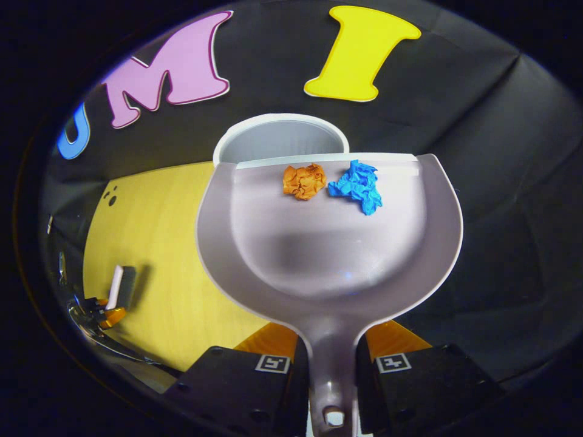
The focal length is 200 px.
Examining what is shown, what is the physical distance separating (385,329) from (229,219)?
16.4 centimetres

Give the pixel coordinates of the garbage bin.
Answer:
[281,136]

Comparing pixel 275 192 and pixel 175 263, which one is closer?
pixel 275 192

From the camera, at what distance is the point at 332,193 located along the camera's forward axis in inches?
6.58

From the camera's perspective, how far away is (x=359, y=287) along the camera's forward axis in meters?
0.14

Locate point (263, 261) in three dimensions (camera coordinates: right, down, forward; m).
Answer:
(-0.025, 0.042, 0.165)

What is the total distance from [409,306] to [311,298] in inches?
2.93

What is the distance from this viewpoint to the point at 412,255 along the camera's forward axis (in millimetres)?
137

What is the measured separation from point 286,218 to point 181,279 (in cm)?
31.8

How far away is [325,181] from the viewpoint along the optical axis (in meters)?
0.17

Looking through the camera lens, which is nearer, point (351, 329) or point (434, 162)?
point (351, 329)

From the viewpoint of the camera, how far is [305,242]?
165 mm

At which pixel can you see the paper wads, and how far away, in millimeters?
[333,188], 167 millimeters

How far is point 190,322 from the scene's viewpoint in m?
0.30

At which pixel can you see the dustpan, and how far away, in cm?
(329, 242), 16.1 cm

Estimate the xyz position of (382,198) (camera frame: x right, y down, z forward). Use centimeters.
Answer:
(8.2, -2.2, 16.0)

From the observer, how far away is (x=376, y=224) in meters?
0.16

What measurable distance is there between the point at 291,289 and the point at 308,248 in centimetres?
4.2

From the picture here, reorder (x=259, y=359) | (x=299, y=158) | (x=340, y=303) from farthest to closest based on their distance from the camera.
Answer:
(x=299, y=158), (x=340, y=303), (x=259, y=359)

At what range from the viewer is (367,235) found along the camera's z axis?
6.13 inches
